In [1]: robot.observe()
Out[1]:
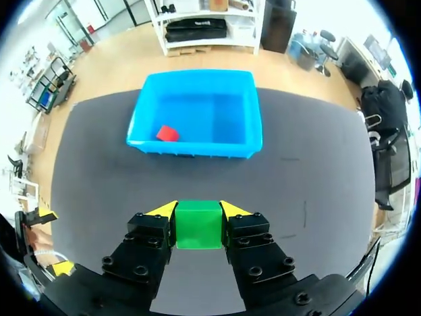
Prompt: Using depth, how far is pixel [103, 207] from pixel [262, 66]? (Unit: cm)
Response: About 171.8 cm.

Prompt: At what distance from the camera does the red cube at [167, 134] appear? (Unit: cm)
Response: The red cube at [167, 134] sits about 26.1 cm away.

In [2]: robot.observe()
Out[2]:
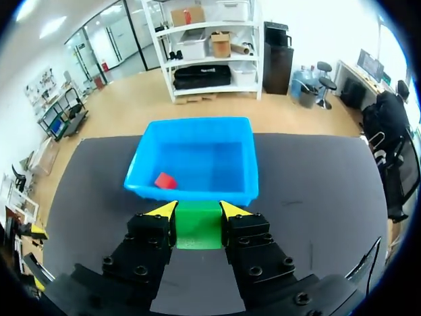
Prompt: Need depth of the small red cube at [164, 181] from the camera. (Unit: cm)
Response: Around 26.3 cm.

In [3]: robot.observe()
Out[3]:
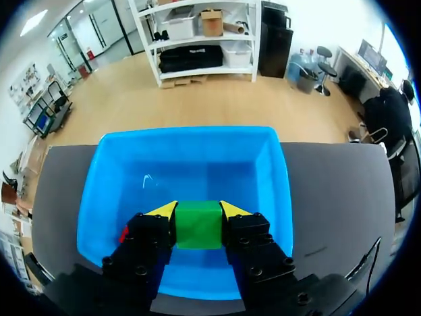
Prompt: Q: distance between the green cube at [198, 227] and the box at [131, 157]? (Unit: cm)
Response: approx 15.6 cm

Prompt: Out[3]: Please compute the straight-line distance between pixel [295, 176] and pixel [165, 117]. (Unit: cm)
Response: 125.8 cm or so.

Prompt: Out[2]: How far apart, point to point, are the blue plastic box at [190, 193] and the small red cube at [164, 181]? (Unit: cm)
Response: Close to 8.4 cm.

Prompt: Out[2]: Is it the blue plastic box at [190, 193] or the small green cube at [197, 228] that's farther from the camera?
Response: It would be the blue plastic box.

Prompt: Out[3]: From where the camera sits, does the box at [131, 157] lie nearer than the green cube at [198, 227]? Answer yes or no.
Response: no

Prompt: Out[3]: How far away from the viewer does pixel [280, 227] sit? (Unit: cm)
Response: Estimated at 10.4 cm.

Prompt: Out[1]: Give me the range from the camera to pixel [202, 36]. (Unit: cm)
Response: That's 118.1 cm.

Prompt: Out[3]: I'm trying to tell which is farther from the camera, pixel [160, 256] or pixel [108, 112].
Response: Pixel [108, 112] sits farther back.

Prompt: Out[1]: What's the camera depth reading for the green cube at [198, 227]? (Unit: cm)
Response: I'd estimate 9.3 cm.

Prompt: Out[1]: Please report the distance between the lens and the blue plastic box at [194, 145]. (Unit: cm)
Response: Estimated at 21.2 cm.

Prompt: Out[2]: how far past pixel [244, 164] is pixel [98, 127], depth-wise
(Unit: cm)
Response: Estimated 141.4 cm.

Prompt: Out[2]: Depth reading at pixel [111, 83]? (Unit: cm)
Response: Roughly 288.8 cm.

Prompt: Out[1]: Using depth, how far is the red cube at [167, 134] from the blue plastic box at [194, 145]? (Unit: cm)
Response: They're about 8.0 cm apart.

